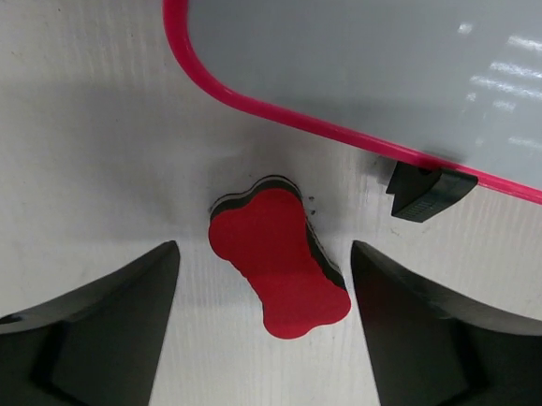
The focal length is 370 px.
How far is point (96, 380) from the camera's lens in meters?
0.080

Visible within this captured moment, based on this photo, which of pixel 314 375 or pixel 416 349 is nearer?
pixel 416 349

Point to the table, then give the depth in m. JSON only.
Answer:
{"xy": [61, 117], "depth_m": 0.140}

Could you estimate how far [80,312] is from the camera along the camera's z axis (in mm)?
77

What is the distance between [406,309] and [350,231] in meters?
0.073

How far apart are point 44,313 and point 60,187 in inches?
3.65

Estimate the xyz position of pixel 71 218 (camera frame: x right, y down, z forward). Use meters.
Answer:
(-0.087, 0.007, 0.159)

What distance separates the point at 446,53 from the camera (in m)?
0.089

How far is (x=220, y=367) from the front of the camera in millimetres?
201

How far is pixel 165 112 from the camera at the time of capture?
0.459 feet

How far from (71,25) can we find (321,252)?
0.129 meters

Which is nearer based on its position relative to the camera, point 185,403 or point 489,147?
point 489,147

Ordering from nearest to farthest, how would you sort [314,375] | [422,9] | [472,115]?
1. [422,9]
2. [472,115]
3. [314,375]

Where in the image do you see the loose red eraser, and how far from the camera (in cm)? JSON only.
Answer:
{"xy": [280, 262], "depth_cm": 14.9}

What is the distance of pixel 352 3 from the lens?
8.3cm

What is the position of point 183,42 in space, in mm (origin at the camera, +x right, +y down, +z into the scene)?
(-23, -43, 98)

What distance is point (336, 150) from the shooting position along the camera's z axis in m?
0.147

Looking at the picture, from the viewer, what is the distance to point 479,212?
16.1cm
